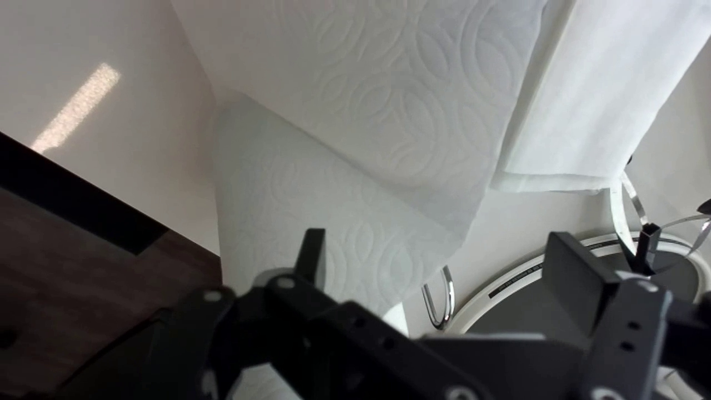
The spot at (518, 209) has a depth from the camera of 20 inches.
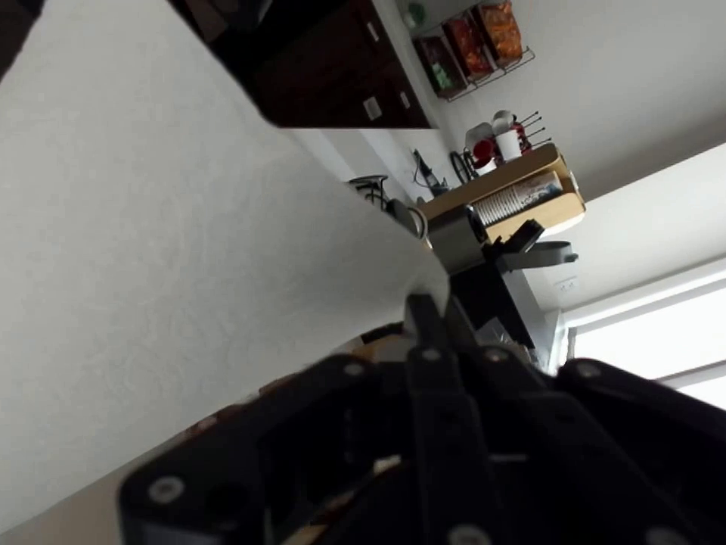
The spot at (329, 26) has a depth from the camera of 117 inches.
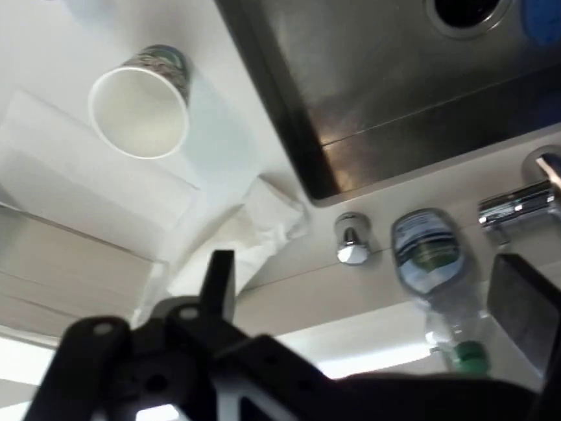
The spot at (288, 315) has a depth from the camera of 26 inches.
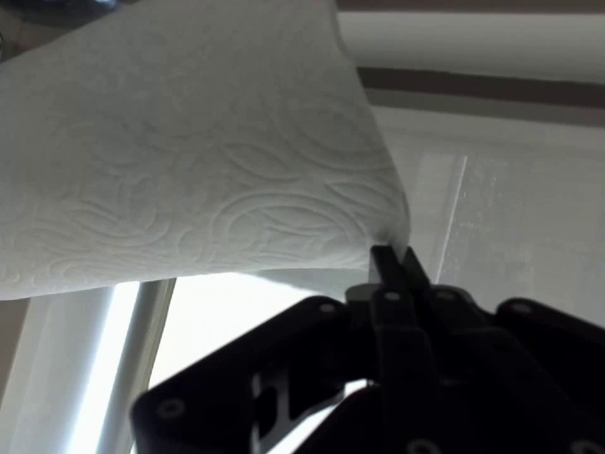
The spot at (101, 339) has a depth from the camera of 17 inches.
